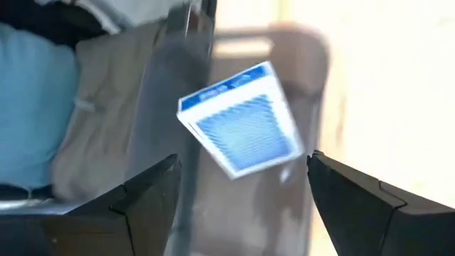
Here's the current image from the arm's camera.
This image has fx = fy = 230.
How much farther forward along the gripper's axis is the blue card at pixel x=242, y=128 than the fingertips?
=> 6.3 centimetres
